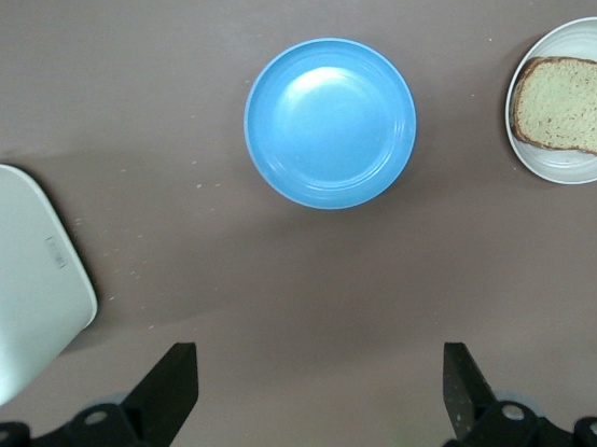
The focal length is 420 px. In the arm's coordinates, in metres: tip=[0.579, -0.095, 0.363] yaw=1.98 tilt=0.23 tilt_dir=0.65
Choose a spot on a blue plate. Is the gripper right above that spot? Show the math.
Blue plate: pixel (331, 121)
Going straight down, the gripper lands at: (321, 153)
Error right in the picture ≈ 0.013 m
Error up in the picture ≈ 0.039 m
Picture right, in the arm's axes = (cos(yaw), sin(yaw)) = (cos(1.98), sin(1.98)) = (-0.398, 0.917)
Picture up, in the arm's axes = (-sin(yaw), cos(yaw)) = (-0.917, -0.398)
Move = error right · picture right + error up · picture up = 0.013 · (-0.398, 0.917) + 0.039 · (-0.917, -0.398) = (-0.041, -0.004) m
New position = tip + move = (0.579, -0.095) + (-0.041, -0.004) = (0.538, -0.099) m
Length of the move = √((-0.041)² + (-0.004)²) = 0.041 m
Lined up (within 0.02 m)? 0.041 ≥ 0.02, so no
